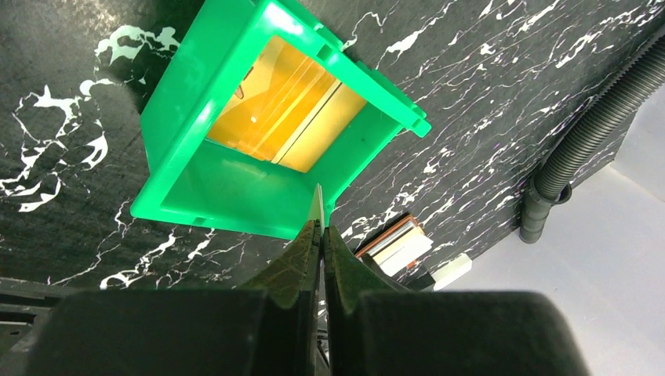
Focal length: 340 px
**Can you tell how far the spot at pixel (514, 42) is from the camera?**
About 0.325 m from the camera.

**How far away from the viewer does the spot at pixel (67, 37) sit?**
Approximately 0.167 m.

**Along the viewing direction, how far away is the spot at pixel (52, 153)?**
Its depth is about 0.204 m.

